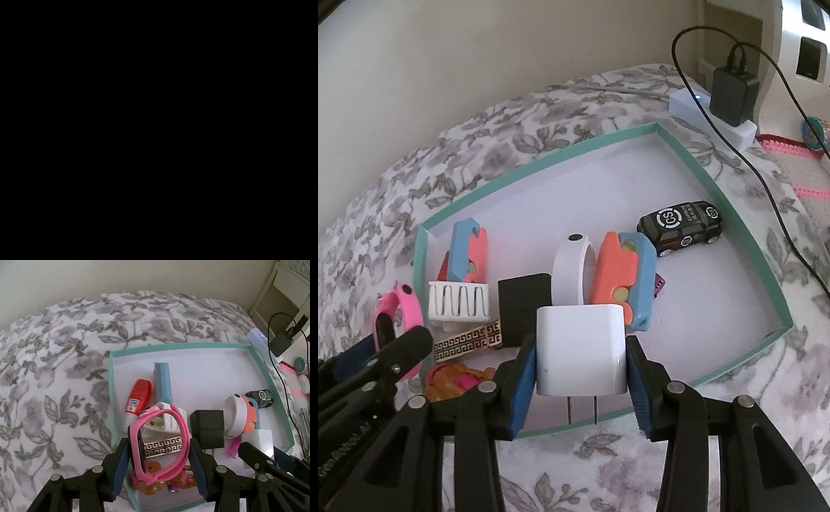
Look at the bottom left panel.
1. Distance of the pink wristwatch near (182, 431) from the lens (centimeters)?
11.2 cm
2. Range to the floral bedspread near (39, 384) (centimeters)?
20.9 cm
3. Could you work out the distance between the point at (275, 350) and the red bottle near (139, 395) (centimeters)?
34.3 cm
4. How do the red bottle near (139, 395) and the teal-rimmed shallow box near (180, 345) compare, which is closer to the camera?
the red bottle
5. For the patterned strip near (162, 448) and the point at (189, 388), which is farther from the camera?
the point at (189, 388)
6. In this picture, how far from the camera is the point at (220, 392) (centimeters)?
22.7 cm
